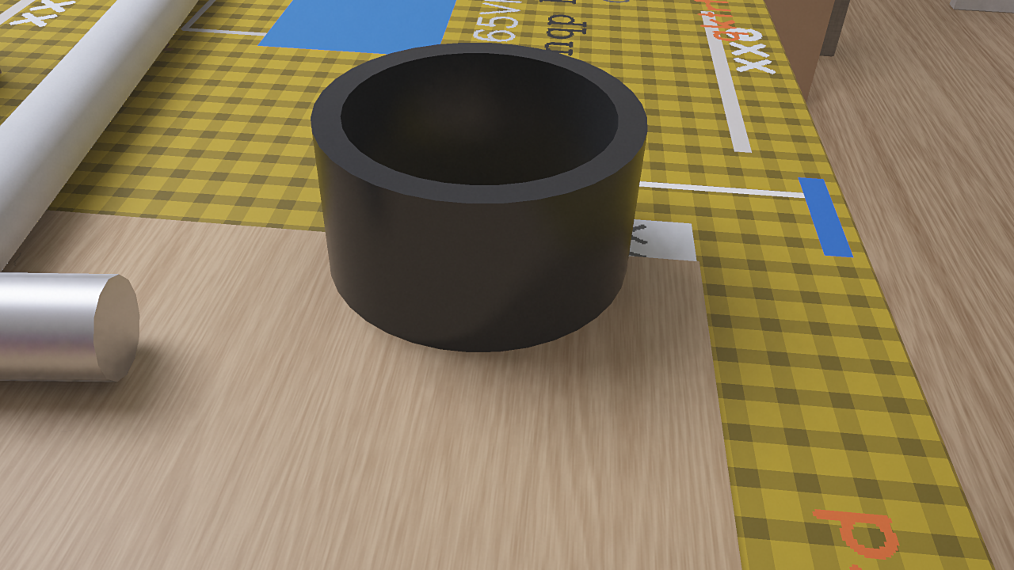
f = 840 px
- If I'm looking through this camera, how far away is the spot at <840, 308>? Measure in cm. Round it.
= 25
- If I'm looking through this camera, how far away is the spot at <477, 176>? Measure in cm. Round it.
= 29
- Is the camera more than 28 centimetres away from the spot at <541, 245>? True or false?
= False.
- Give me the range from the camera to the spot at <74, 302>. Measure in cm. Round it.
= 20
